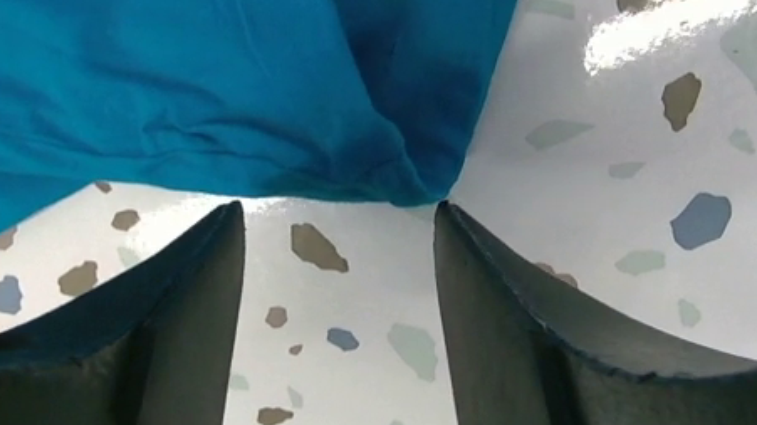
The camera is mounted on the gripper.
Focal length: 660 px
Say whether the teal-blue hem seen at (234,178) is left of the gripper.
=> yes
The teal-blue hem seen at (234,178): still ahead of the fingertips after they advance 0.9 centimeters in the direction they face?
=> yes
